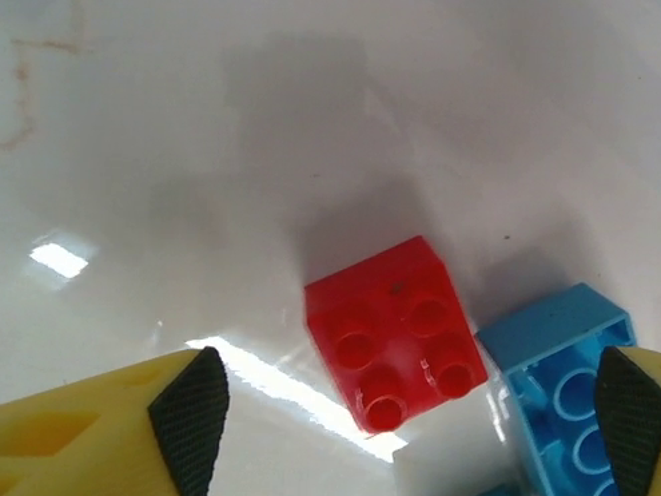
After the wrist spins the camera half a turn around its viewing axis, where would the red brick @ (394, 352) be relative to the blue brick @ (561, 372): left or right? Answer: right
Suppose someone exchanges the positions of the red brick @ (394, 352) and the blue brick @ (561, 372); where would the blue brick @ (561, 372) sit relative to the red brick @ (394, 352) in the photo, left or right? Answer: left
